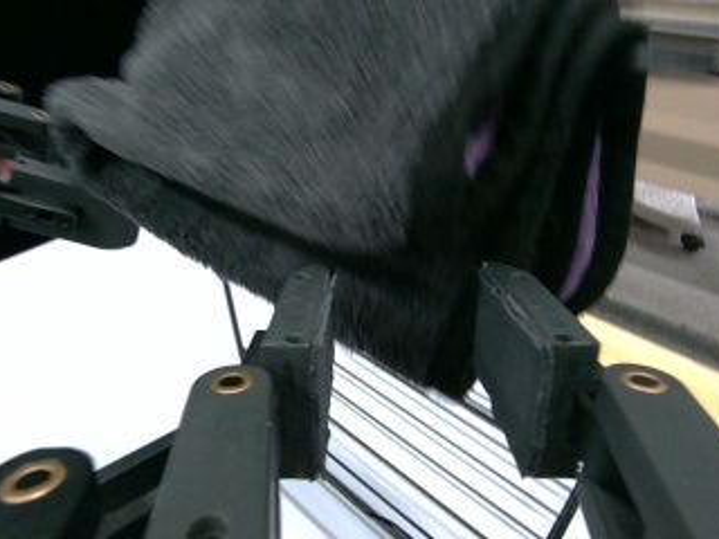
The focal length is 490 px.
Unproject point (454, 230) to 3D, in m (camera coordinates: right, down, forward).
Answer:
(0.025, -0.010, 0.128)

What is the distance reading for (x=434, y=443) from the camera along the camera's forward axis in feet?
1.08

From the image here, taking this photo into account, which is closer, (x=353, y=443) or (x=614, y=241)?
(x=614, y=241)

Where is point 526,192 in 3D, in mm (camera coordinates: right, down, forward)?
(44, -20, 127)

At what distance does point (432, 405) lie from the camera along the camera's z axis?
1.164 ft

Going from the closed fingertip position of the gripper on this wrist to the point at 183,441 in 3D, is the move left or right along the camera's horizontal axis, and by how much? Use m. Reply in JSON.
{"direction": "left", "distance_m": 0.030}

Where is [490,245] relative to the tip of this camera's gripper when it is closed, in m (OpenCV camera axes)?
(0.026, -0.013, 0.020)

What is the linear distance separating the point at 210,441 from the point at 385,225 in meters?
0.08

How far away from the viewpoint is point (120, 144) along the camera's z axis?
161 millimetres

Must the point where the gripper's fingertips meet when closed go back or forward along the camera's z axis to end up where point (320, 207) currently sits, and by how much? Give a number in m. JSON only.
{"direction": "forward", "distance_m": 0.024}

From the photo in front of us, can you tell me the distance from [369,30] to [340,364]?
11.38 inches

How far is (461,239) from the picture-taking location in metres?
0.13

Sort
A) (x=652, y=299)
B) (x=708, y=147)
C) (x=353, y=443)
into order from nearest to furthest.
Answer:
1. (x=353, y=443)
2. (x=708, y=147)
3. (x=652, y=299)

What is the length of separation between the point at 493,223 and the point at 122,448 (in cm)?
30.9

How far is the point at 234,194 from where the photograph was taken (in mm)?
147

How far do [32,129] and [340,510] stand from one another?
25.2 centimetres

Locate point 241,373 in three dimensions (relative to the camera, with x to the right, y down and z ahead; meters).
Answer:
(-0.016, 0.015, 0.068)

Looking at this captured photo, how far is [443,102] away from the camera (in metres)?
0.12

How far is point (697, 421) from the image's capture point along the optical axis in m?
0.06

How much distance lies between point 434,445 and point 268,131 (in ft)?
0.83

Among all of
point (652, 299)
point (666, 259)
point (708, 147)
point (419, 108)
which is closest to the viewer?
point (419, 108)

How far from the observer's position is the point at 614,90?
0.407ft

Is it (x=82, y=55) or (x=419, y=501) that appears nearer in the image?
(x=419, y=501)

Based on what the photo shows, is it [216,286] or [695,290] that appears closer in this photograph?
[216,286]

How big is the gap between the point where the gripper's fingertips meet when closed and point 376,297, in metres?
0.03

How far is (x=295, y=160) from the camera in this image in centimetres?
14.2

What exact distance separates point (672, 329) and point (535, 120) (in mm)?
1449
